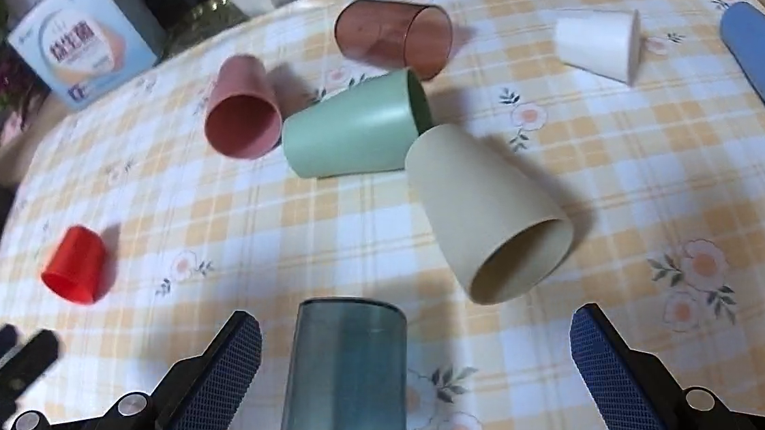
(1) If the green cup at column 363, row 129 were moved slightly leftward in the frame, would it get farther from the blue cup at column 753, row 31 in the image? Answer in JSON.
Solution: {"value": "yes"}
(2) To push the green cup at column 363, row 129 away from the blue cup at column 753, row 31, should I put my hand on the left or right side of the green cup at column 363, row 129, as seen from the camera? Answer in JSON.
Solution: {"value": "right"}
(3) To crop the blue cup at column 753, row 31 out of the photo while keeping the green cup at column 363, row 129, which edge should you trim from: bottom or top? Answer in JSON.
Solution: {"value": "top"}
